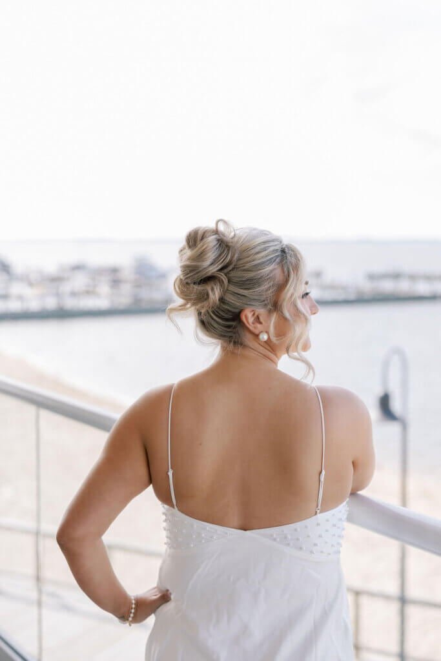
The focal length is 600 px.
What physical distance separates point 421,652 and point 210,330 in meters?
16.8

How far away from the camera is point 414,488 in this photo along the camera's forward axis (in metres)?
28.3

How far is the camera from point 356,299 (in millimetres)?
45375

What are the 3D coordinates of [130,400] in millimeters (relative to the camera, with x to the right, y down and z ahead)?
(-4856, 3791, 32281)

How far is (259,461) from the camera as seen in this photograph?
0.92 metres

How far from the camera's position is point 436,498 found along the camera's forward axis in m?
26.8

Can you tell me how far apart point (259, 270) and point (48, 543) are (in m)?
1.42

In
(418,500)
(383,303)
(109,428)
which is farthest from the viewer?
(383,303)

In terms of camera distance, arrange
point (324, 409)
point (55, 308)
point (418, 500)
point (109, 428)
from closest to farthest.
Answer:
point (324, 409)
point (109, 428)
point (418, 500)
point (55, 308)

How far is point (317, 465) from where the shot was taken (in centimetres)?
92

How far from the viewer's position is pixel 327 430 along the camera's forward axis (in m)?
0.92

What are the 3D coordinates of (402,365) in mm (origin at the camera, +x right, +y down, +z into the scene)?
(2028, 392, 6645)

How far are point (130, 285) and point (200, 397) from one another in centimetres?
4203

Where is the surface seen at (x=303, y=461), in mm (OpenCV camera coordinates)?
(127, 201, 915)

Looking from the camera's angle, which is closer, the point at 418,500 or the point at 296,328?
the point at 296,328

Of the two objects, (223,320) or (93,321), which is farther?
(93,321)

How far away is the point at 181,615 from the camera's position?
3.30ft

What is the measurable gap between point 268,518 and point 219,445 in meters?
0.14

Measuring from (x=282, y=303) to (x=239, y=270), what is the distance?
3.6 inches

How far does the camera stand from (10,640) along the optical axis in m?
1.82

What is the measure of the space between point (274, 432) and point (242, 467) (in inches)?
3.0

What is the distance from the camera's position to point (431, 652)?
12.2 meters
